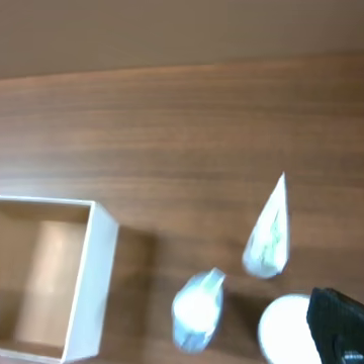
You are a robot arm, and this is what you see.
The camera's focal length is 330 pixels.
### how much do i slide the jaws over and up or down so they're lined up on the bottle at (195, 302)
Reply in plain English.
The offset is 30 millimeters to the right and 144 millimeters down.

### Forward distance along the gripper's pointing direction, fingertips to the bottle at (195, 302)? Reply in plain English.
Something like 144 millimeters.

